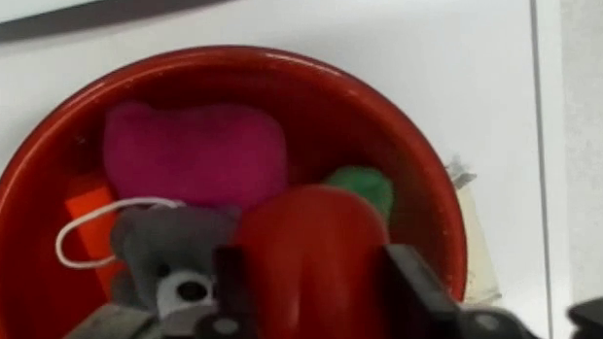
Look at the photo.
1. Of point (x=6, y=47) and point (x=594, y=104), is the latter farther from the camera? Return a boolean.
true
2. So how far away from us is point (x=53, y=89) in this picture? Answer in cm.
About 25.2 cm from the camera.
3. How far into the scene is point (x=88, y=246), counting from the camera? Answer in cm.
22.4 cm.
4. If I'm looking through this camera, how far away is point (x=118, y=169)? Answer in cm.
Close to 22.1 cm.
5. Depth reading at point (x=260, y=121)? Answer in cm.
23.3 cm.
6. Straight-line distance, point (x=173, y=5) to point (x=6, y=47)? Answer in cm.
That's roughly 6.1 cm.
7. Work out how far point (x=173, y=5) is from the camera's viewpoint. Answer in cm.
Looks like 25.2 cm.
